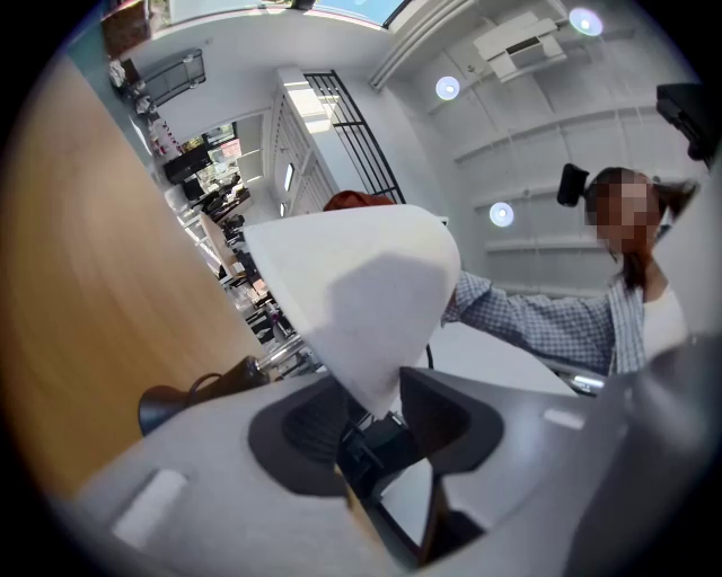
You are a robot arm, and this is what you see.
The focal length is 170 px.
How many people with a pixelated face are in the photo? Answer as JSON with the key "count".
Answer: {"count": 1}
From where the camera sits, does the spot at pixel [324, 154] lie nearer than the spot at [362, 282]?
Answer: no
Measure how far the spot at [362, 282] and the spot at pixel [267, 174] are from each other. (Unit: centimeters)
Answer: 638.7 cm
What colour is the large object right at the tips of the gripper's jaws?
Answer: White
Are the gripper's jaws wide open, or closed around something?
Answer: Closed around something
